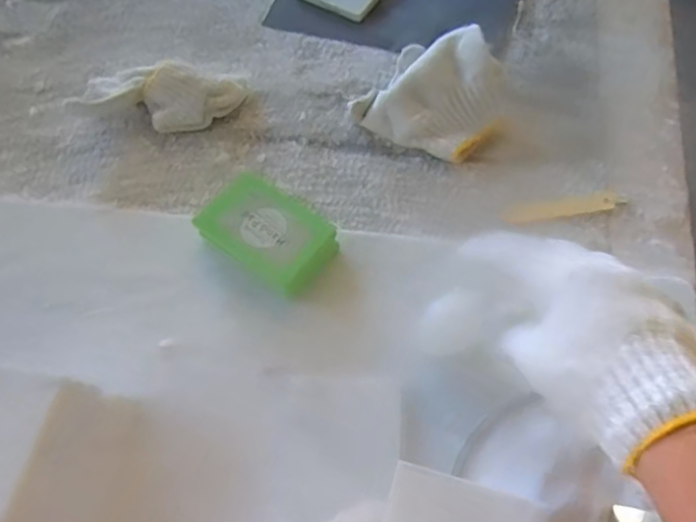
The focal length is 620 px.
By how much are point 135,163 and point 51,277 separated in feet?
0.39

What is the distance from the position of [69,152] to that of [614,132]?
1.537ft

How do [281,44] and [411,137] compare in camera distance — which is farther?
[281,44]

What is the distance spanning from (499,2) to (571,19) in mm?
70

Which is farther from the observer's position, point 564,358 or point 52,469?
point 52,469

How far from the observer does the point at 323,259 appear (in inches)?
18.31

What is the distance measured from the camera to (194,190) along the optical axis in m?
0.52

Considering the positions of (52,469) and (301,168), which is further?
(301,168)

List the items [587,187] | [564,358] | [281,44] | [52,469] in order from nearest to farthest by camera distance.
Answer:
[564,358] < [52,469] < [587,187] < [281,44]

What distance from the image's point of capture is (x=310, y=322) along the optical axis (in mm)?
453

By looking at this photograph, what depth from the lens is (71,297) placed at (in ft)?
1.57

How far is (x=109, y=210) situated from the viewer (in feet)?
1.70

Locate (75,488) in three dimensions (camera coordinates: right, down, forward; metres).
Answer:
(-0.161, 0.134, 0.380)

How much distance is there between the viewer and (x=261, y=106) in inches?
21.78

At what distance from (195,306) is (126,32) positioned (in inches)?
12.11

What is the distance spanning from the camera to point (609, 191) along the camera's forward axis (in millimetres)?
485

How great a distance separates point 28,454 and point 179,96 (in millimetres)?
300

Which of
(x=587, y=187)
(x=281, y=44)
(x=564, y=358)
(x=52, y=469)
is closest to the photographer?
(x=564, y=358)

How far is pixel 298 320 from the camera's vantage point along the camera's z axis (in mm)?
454

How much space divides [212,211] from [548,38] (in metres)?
0.35

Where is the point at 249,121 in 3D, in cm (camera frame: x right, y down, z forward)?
(-8.7, -12.4, 54.9)

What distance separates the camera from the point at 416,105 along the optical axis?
49.7 centimetres

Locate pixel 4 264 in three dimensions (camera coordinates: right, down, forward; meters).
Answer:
(-0.269, 0.003, 0.500)
